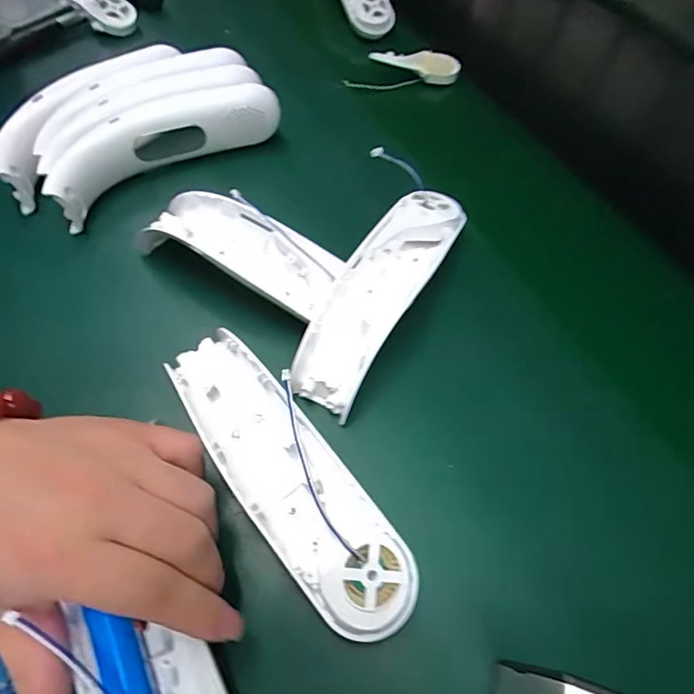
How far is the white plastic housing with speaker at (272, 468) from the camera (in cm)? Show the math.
Opposite edges: (192, 350), (400, 629)
Actual size ≈ 18.7 cm
Apparent size = √((400 − 192)² + (629 − 350)²) = 348 px
Focal length ≈ 460 px
Depth = focal length × actual size / apparent size = 460 × 18.7 / 348 = 24.7 cm
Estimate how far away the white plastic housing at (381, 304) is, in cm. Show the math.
Opposite edges: (437, 192), (310, 401)
Actual size ≈ 16.6 cm
Apparent size = √((437 − 310)² + (401 − 192)²) = 245 px
Depth = focal length × actual size / apparent size = 460 × 16.6 / 245 = 31.2 cm
